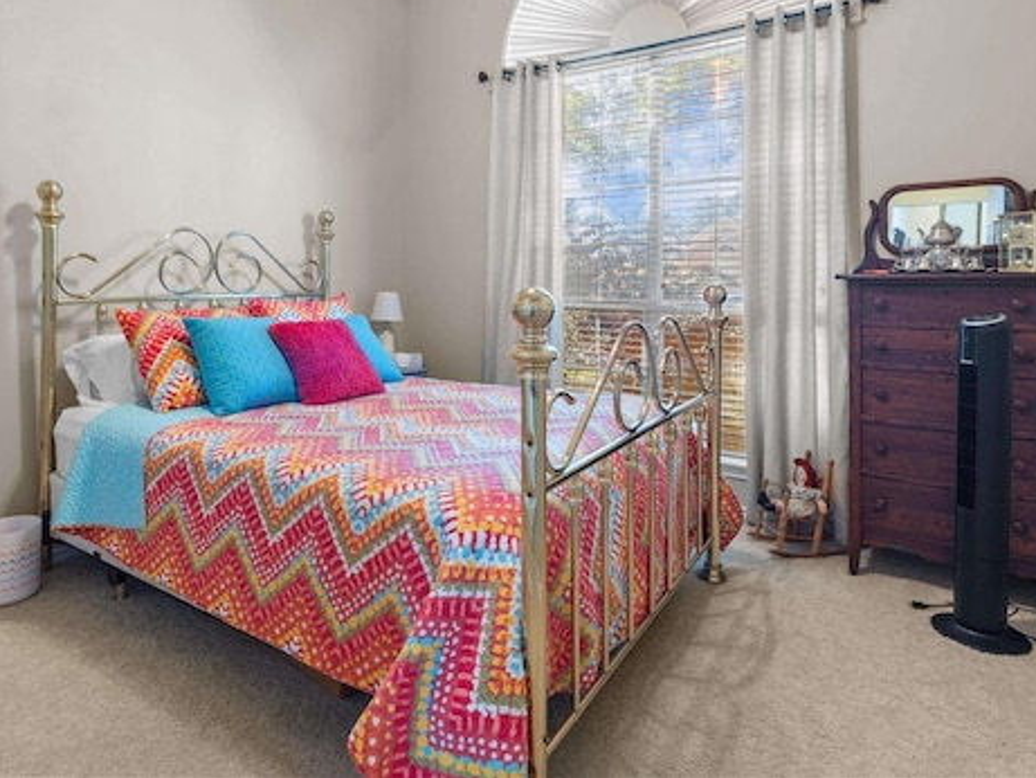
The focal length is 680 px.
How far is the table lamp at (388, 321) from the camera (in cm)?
385.0
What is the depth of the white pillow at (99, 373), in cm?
250.6
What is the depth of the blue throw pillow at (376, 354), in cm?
303.9
